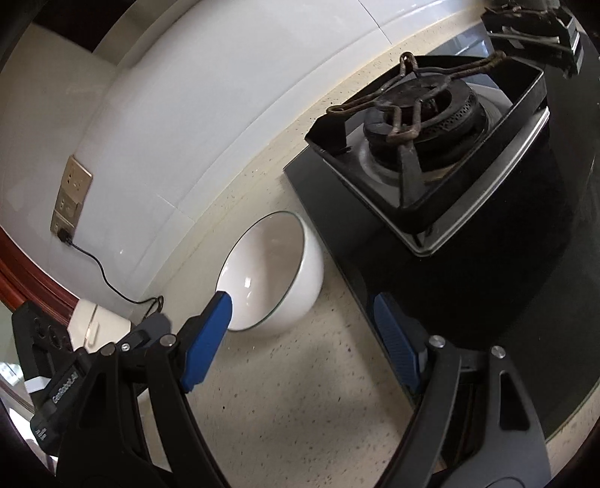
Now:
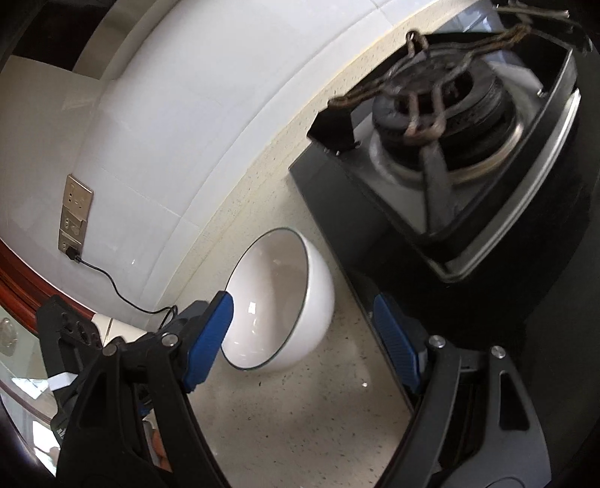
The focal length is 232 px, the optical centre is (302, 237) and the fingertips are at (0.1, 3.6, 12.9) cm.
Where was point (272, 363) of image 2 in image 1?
[260, 327]
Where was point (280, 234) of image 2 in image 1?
[278, 216]
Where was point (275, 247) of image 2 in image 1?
[272, 230]
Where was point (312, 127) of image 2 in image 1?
[310, 132]
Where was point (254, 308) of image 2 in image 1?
[248, 282]
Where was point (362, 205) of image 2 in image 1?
[353, 205]
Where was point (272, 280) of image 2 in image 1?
[266, 260]
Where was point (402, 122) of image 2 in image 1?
[387, 129]
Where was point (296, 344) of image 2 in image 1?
[285, 312]
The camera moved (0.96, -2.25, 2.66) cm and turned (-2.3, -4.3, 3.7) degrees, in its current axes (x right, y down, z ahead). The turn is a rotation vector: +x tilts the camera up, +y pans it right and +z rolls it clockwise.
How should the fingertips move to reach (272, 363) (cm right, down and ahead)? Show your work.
Same point in image 1: (260, 327)
Lens distortion: too large to triangulate
Depth by eye ~ 12.4 cm
Right of the camera ~ -1.8 cm
Down from the camera ~ 7.6 cm
From the fingertips = (right, down, depth) - fingertips = (-1.8, 7.6, 12.4) - (0.1, 3.6, 12.9) = (-1.9, 4.0, -0.5) cm
Between the fingers? no
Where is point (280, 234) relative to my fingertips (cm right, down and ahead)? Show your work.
Same point in image 1: (278, 216)
Lens distortion: small
Without the rotation = (278, 216) rotated by (2.3, 4.3, -3.7) degrees = (294, 208)
Disparity in y = 208 - 234 = -26 px
Pixels from centre = 208 - 237 = -29 px
Depth = (focal length * move down - pixels from centre * move ahead) / disparity = (232 * (-2.25) - (-29) * 2.66) / (-26) = (-522 - (-77.14)) / (-26) = -444.86 / (-26) = 17.1 cm
Right of the camera = (x - centre x) * depth / focal length = (280 - 302) * 17.1 / 232 = -1.6 cm
Down from the camera = (y - centre y) * depth / focal length = (234 - 237) * 17.1 / 232 = -0.2 cm
From the fingertips = (right, down, depth) - fingertips = (-1.6, -0.2, 17.1) - (0.1, 3.6, 12.9) = (-1.7, -3.8, 4.2) cm
Between the fingers? no
